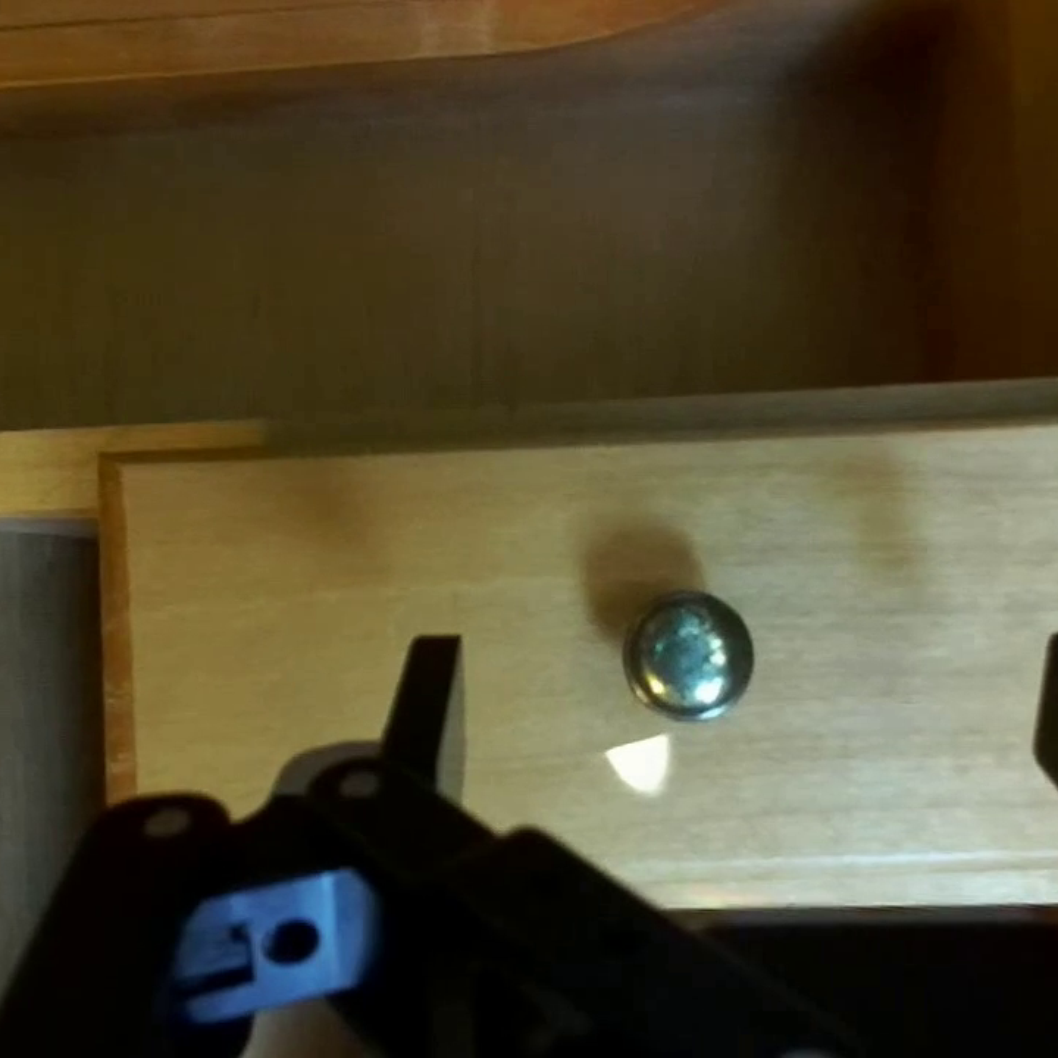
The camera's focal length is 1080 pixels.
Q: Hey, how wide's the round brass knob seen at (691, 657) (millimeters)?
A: 23 mm
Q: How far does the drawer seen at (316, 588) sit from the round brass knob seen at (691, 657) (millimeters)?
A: 75 mm
